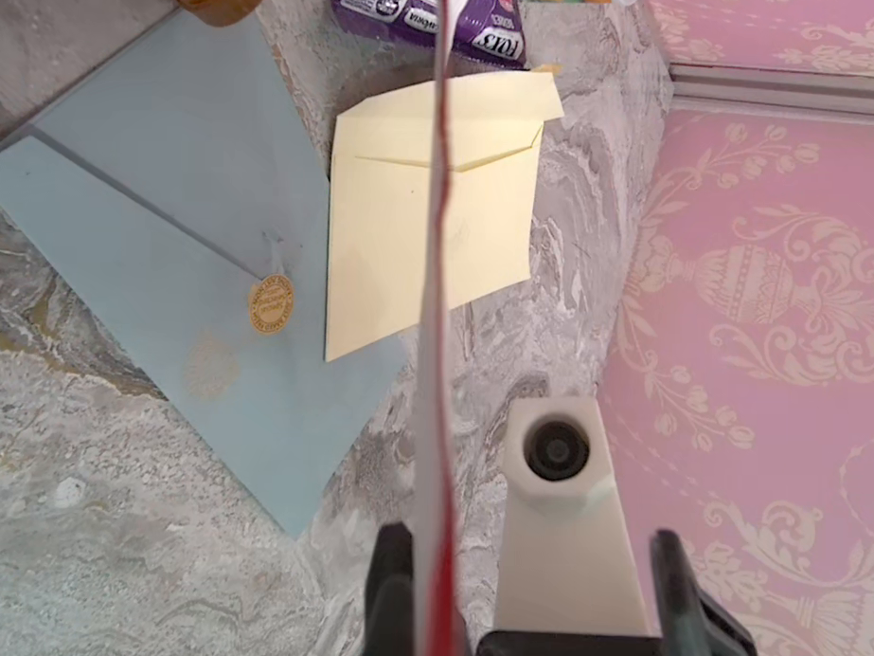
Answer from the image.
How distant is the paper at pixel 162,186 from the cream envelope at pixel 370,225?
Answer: 11.9 cm.
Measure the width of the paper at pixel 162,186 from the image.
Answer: 10.6 cm.
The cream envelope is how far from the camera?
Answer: 32.5 cm.
